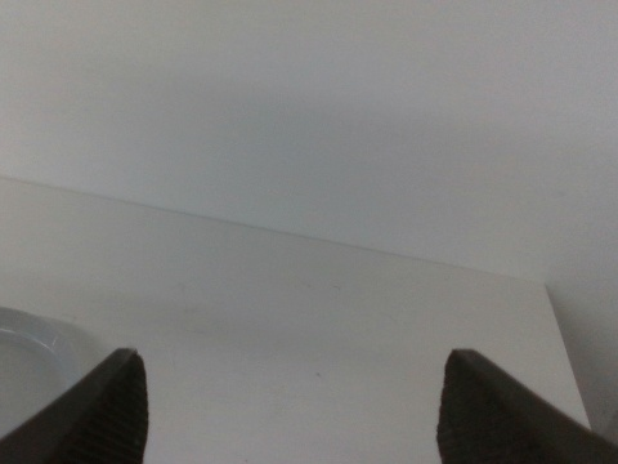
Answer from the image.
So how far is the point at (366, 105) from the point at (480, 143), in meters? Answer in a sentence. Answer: Taking depth into account, the point at (366, 105) and the point at (480, 143) are 0.120 m apart.
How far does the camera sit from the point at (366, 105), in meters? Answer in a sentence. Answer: The z-distance from the camera to the point at (366, 105) is 0.593 m.
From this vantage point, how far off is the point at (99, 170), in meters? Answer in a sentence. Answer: The estimated depth of the point at (99, 170) from the camera is 0.671 m.
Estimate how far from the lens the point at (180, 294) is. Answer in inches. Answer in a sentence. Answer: The depth of the point at (180, 294) is 22.1 in.
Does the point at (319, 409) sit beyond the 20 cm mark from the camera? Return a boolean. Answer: True
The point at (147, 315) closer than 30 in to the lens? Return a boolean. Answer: True
